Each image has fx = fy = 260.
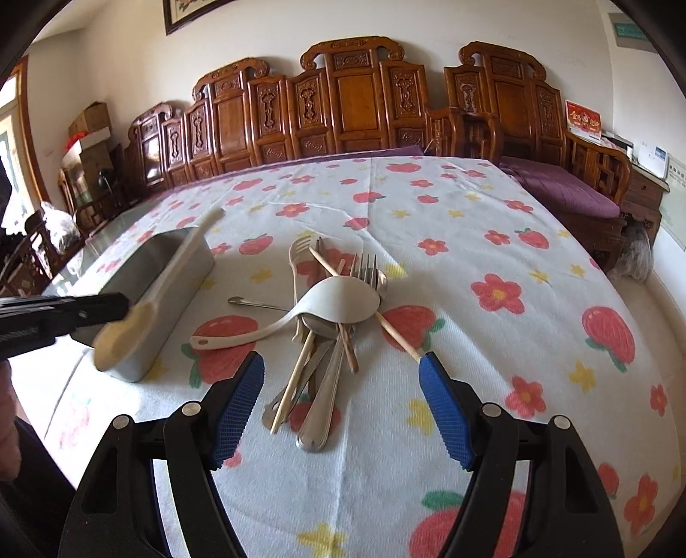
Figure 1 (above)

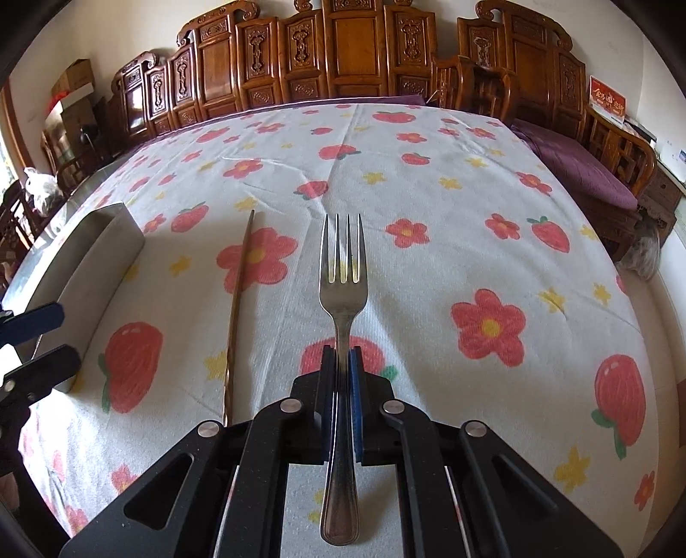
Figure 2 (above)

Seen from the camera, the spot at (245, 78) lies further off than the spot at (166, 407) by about 78.0 centimeters.
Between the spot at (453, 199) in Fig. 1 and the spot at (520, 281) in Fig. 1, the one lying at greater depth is the spot at (453, 199) in Fig. 1.
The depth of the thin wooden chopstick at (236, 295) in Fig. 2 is 18.0 centimeters.
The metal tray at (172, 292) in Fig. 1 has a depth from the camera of 24.2 centimeters.
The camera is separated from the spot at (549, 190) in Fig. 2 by 24.5 centimeters.
